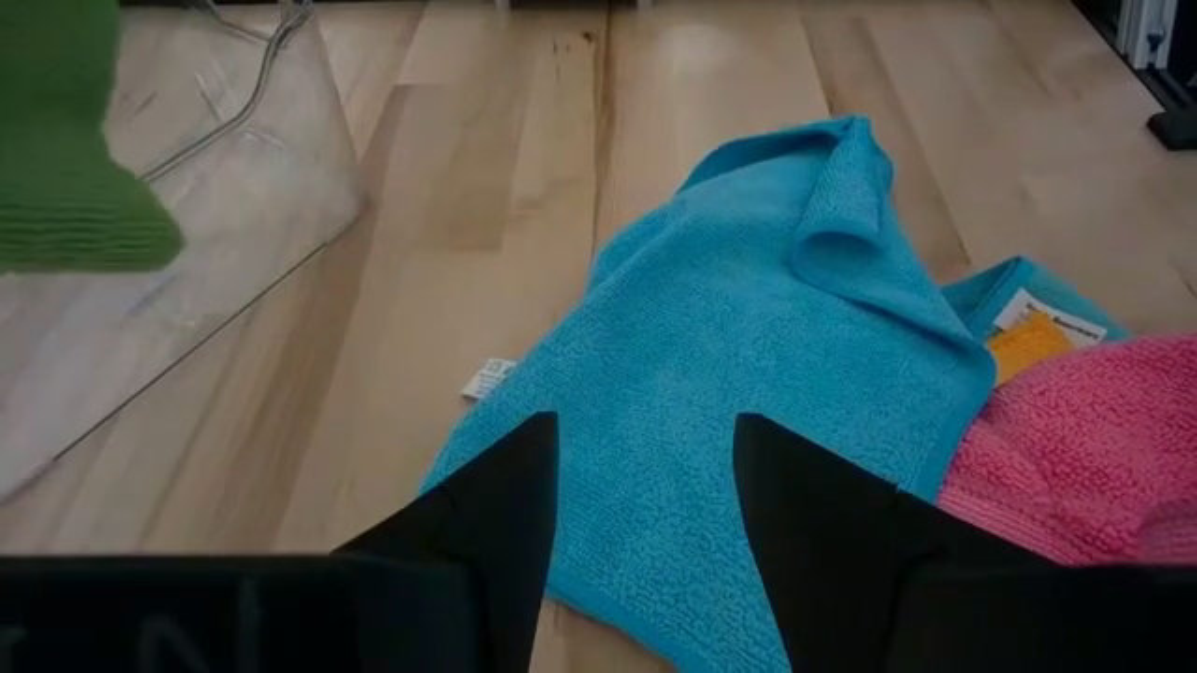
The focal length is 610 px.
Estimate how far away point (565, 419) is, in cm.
23.5
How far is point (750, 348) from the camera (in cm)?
24.1
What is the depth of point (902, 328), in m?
0.232
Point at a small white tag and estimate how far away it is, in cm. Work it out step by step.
Pixel: (492, 372)
Edge pixels: (467, 397), (506, 359)
Size in pixels = √((506 - 467)² + (397 - 359)²) = 54 px
Actual size ≈ 2.3 cm
Depth = focal length · actual size / size in pixels = 610 · 2.3 / 54 = 26.0 cm
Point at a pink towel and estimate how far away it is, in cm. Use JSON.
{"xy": [1074, 466], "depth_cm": 17.3}
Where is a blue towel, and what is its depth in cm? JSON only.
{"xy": [767, 309], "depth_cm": 25.1}
